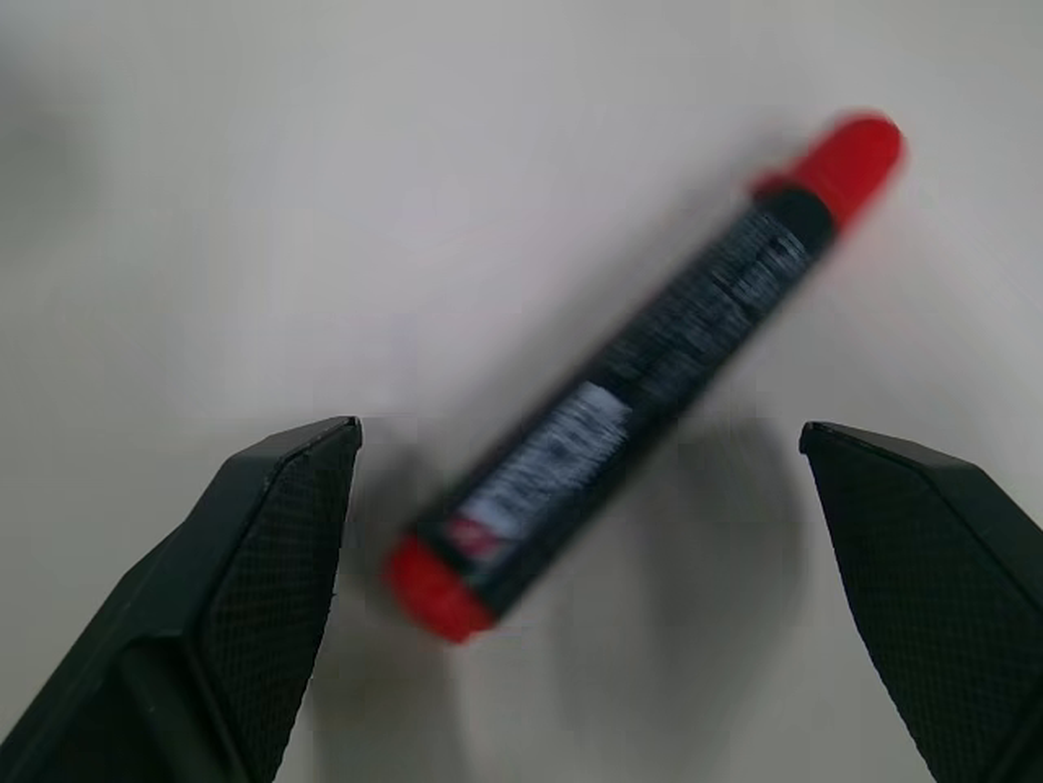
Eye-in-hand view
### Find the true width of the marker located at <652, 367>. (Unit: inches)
I'd estimate 0.7 inches.

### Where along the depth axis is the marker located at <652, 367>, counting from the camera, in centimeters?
The depth is 9.9 centimeters.

